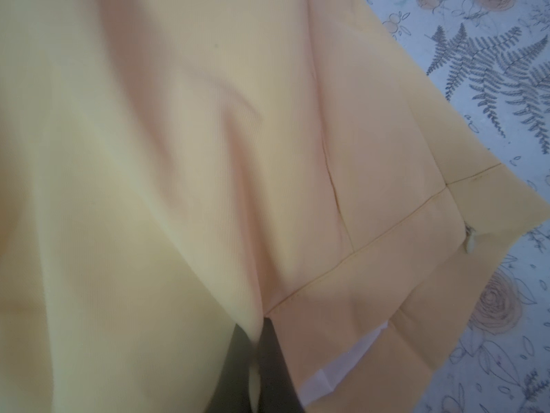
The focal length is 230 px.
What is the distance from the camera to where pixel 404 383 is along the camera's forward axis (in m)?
0.144

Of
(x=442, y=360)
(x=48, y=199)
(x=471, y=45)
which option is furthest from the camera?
(x=471, y=45)

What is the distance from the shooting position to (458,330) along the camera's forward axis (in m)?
0.154

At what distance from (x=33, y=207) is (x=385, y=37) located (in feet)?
0.827

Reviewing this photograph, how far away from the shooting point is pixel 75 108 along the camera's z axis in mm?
80

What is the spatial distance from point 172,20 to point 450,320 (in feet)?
0.705

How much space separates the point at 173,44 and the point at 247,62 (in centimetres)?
3.1

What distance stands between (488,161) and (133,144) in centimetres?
22.7

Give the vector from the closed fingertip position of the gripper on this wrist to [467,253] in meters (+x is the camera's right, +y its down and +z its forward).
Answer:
(0.135, -0.020, 0.071)

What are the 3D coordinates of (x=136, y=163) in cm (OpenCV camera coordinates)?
(-5.1, -1.5, 7.9)

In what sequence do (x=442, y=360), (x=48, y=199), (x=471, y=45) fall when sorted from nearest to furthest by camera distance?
1. (x=48, y=199)
2. (x=442, y=360)
3. (x=471, y=45)

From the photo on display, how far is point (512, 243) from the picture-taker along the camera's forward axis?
168 millimetres

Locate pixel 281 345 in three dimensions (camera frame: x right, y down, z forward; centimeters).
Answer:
(0.3, 7.2, 13.2)

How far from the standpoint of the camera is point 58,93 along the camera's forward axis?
81 mm

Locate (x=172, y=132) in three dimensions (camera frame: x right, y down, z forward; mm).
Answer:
(-39, -26, 84)

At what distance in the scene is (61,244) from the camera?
7.7 centimetres

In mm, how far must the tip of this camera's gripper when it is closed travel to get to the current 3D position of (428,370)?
118

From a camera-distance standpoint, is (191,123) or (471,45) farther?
(471,45)

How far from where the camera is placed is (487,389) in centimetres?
14.8

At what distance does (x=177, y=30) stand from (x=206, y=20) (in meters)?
0.013

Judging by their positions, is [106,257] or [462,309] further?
[462,309]

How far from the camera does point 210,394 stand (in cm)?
10.6

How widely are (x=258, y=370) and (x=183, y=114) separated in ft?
0.288

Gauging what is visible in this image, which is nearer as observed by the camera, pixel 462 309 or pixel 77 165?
pixel 77 165

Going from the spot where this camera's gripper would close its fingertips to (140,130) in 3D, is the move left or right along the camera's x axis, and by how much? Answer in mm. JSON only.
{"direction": "left", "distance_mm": 41}

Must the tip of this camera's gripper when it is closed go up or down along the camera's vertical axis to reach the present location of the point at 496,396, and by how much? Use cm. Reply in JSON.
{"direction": "down", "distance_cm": 5.3}

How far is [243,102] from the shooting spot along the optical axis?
0.093m
